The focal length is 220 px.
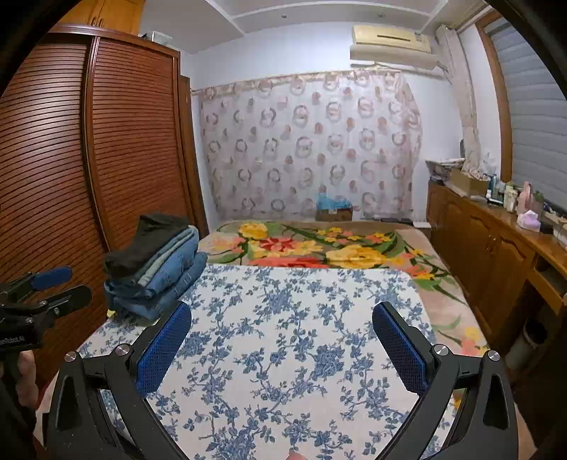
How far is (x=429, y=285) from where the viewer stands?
802mm

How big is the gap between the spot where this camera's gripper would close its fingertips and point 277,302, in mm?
330

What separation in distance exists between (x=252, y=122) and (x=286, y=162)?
0.54 meters

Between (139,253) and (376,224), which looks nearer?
(139,253)

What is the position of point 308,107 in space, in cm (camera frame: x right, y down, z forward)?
(25.8, -126.3, 174.9)

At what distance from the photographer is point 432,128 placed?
1521 millimetres

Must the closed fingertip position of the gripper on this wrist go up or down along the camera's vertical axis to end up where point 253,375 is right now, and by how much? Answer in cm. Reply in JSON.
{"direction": "down", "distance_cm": 16.0}

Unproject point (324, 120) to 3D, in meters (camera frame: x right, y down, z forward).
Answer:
(0.395, -1.132, 1.774)

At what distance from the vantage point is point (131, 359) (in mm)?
64

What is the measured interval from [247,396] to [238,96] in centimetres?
233.1

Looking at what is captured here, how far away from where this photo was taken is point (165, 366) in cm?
8.3

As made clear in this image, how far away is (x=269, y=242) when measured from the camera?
50.47 inches

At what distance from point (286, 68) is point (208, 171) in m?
1.37

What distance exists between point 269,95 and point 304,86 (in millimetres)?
345

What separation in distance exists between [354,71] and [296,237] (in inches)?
64.72

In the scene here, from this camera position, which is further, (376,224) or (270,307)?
(376,224)

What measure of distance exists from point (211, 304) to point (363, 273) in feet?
1.17

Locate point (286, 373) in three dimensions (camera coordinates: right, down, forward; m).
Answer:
(0.009, 0.191, 0.292)

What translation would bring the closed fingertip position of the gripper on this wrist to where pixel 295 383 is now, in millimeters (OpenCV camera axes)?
(19, 160, 144)

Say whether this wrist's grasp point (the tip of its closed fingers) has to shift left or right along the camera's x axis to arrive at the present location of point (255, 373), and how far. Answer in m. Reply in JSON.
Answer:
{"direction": "left", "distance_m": 0.039}

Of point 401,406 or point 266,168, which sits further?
point 266,168

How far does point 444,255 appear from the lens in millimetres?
1510

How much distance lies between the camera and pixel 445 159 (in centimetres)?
160.1

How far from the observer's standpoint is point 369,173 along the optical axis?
6.128ft

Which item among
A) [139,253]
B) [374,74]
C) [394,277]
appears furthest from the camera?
[374,74]

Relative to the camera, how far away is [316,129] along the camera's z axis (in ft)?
5.98

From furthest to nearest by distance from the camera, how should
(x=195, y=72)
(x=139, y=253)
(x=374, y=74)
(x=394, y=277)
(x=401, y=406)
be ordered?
(x=195, y=72) > (x=374, y=74) > (x=394, y=277) > (x=139, y=253) > (x=401, y=406)
